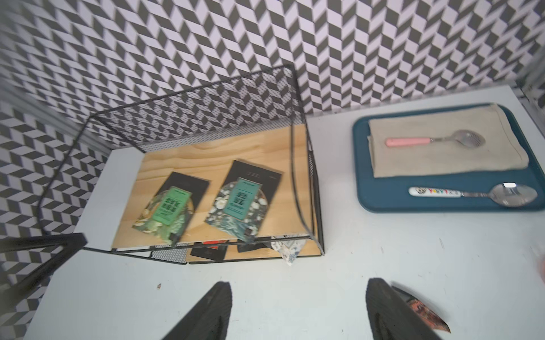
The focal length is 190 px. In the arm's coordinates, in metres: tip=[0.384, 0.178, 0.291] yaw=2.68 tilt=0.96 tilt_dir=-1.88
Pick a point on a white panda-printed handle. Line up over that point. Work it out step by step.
White panda-printed handle: pixel (417, 191)
Where the gripper would land: (316, 283)
Gap right in the image ≈ 0.202 m
Gap up in the image ≈ 0.145 m
Image right, in the arm's axes = (cos(yaw), sin(yaw)) = (cos(2.68), sin(2.68)) = (-0.895, 0.445)
Image up, in the arm's axes = (-sin(yaw), cos(yaw)) = (-0.445, -0.895)
Move = gap right · image right + gap up · image up = 0.202 · (-0.895, 0.445) + 0.145 · (-0.445, -0.895) = (-0.245, -0.040) m
Goal = tip + move = (0.384, 0.178) + (-0.245, -0.040) = (0.139, 0.138) m
Length of the move = √((-0.245)² + (-0.040)²) = 0.248 m
Lined up before the move (within 0.02 m)? 0.248 ≥ 0.02, so no
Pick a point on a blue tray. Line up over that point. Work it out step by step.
Blue tray: pixel (383, 194)
Where the gripper would land: (316, 283)
Gap right in the image ≈ 0.145 m
Gap up in the image ≈ 0.148 m
Image right, in the arm's axes = (cos(yaw), sin(yaw)) = (cos(2.68), sin(2.68)) = (-0.895, 0.445)
Image up, in the arm's axes = (-sin(yaw), cos(yaw)) = (-0.445, -0.895)
Move = gap right · image right + gap up · image up = 0.145 · (-0.895, 0.445) + 0.148 · (-0.445, -0.895) = (-0.196, -0.068) m
Goal = tip + move = (0.384, 0.178) + (-0.196, -0.068) = (0.188, 0.110) m
Length of the move = √((-0.196)² + (-0.068)²) = 0.207 m
Lined up before the move (within 0.02 m)? 0.207 ≥ 0.02, so no
